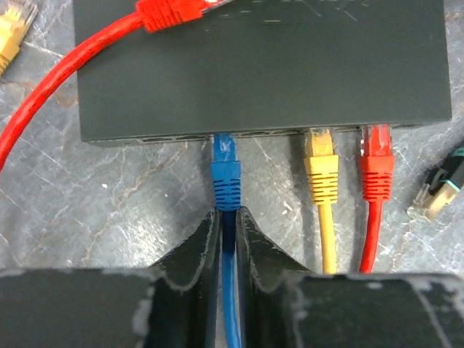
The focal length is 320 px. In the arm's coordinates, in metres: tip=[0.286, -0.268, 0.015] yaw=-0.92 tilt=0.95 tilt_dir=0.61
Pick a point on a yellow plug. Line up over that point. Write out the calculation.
Yellow plug: at (322, 159)
Spot straight below the gripper: (228, 214)
Offset right in the image ~ 0.042 m
Offset up in the image ~ 0.025 m
Image right, in the arm's axes = (cos(yaw), sin(yaw)) = (cos(-0.92), sin(-0.92)) = (0.606, -0.796)
Image up, in the arm's axes = (-sin(yaw), cos(yaw)) = (0.796, 0.606)
Move = offset right * image right + offset up * image up = 0.042 * (0.606, -0.796) + 0.025 * (0.796, 0.606) = (0.045, -0.018) m
Target = tip + move = (0.286, -0.268) + (0.045, -0.018) = (0.331, -0.286) m
Distance to move = sqrt(0.045**2 + (-0.018)**2) = 0.048 m
Lined up before moving (within 0.02 m)? 0.048 >= 0.02, so no
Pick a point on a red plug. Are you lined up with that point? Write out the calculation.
Red plug: at (375, 155)
Spot straight below the gripper: (228, 214)
Offset right in the image ~ 0.068 m
Offset up in the image ~ 0.027 m
Image right, in the arm's axes = (cos(yaw), sin(yaw)) = (cos(-0.92), sin(-0.92)) = (0.606, -0.796)
Image up, in the arm's axes = (-sin(yaw), cos(yaw)) = (0.796, 0.606)
Move = offset right * image right + offset up * image up = 0.068 * (0.606, -0.796) + 0.027 * (0.796, 0.606) = (0.063, -0.038) m
Target = tip + move = (0.286, -0.268) + (0.063, -0.038) = (0.349, -0.306) m
Distance to move = sqrt(0.063**2 + (-0.038)**2) = 0.074 m
Lined up (within 0.02 m)? 0.074 >= 0.02, so no
